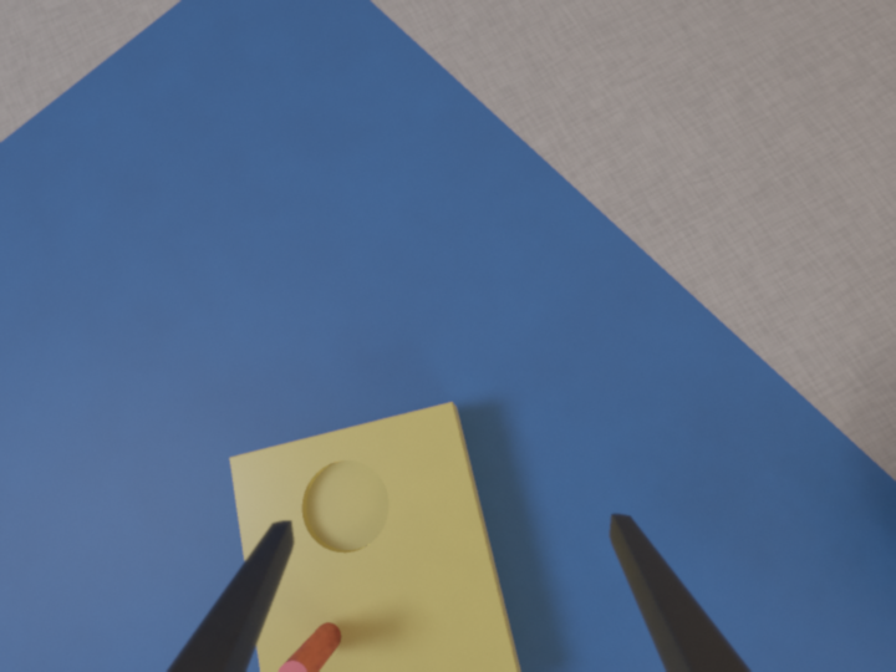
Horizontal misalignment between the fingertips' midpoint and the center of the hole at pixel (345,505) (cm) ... 6 cm
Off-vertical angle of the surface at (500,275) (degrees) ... 90°
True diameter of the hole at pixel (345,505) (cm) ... 4 cm
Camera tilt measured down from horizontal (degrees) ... 77°
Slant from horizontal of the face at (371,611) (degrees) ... 0°
